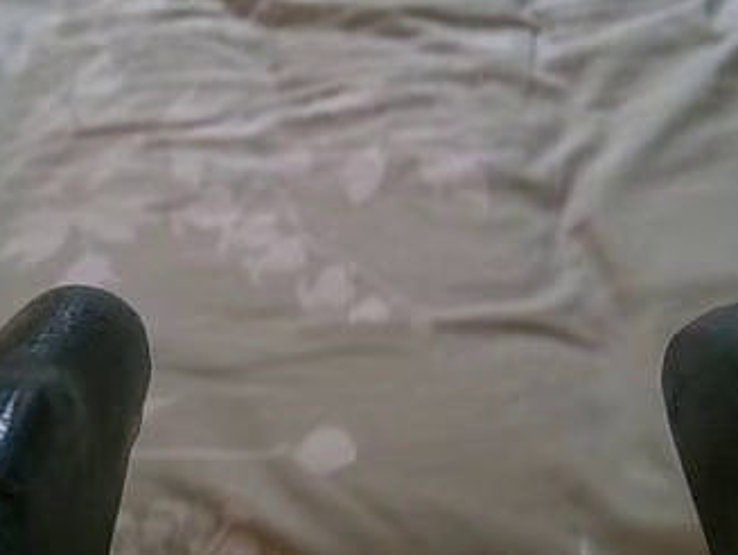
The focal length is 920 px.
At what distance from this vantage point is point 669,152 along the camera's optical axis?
0.405m

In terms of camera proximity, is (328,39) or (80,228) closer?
(80,228)

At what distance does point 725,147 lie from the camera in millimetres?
404

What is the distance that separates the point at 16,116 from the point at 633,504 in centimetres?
35.0

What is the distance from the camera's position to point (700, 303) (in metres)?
0.355

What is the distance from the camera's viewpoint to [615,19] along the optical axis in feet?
1.527

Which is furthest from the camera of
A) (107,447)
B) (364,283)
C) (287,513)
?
(364,283)

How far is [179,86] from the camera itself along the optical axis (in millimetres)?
464

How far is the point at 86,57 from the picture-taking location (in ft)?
1.591

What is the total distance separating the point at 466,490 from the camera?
0.315m

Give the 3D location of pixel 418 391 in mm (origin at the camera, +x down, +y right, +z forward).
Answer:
(44, 18, 340)

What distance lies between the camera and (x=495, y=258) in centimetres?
37.6

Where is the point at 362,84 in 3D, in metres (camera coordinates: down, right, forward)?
(-0.096, -0.004, 0.452)

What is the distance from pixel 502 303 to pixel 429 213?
5.7cm

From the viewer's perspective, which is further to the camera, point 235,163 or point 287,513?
point 235,163

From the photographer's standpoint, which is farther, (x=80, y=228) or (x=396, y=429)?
(x=80, y=228)

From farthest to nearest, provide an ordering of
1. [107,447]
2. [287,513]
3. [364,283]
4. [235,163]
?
1. [235,163]
2. [364,283]
3. [287,513]
4. [107,447]

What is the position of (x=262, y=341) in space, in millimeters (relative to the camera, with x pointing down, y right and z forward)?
(26, -43, 360)

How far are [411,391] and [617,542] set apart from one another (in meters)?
0.090

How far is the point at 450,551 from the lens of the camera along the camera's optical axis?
306 mm

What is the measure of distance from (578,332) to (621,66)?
0.525 feet

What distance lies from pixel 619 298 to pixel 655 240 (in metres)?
0.035

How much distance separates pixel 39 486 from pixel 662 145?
382 millimetres
